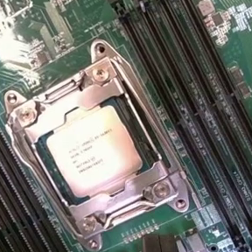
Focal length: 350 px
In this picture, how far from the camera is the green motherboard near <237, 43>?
The green motherboard near <237, 43> sits about 18.0 cm away.
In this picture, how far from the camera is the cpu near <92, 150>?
The cpu near <92, 150> sits about 18.5 cm away.
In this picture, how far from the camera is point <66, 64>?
Point <66, 64> sits about 19.1 cm away.
